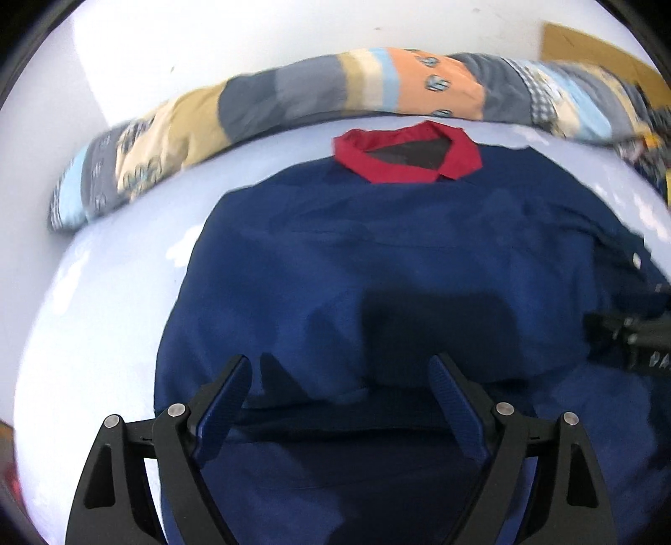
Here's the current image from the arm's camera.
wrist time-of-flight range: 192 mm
Input: Would the navy blue shirt located at 399,260 be more than 40 cm from the camera in this shot?
Output: no
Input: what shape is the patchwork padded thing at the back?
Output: A long, curved tube
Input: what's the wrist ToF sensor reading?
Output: The wrist time-of-flight sensor reads 192 mm.
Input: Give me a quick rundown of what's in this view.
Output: A navy blue garment with a red collar is laid out on a pale surface with faint white shapes on it. A long padded roll in a multicoloured patchwork print curves along the far edge. Black gripper fingers with blue pads reach in from the bottom, and another dark mechanical part pokes in at the right.
Input: Tell me whether the patchwork quilt roll located at 293,97 is closer to the camera than the red collar located at 419,164.
Output: no
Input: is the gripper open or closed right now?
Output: The gripper is open, with a clear gap between its fingers.
